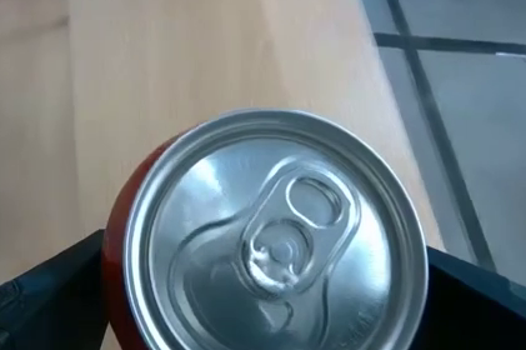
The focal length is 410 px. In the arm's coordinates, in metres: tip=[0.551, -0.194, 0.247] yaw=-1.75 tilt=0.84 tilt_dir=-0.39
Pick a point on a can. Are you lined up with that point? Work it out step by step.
Can: pixel (264, 253)
Spot straight below the gripper: (256, 249)
Gap right in the image: about -0.006 m
Gap up in the image: about -0.009 m
Image right, in the arm's axes = (cos(yaw), sin(yaw)) = (cos(-1.75), sin(-1.75)) = (-0.178, -0.984)
Image up, in the arm's axes = (-sin(yaw), cos(yaw)) = (0.984, -0.178)
Move = gap right * image right + gap up * image up = -0.006 * (-0.178, -0.984) + (-0.009) * (0.984, -0.178) = (-0.008, 0.008) m
Target = tip + move = (0.551, -0.194) + (-0.008, 0.008) = (0.543, -0.186) m
Length of the move = sqrt((-0.008)^2 + 0.008^2) = 0.011 m
Lined up (within 0.02 m)? 0.011 < 0.02, so yes
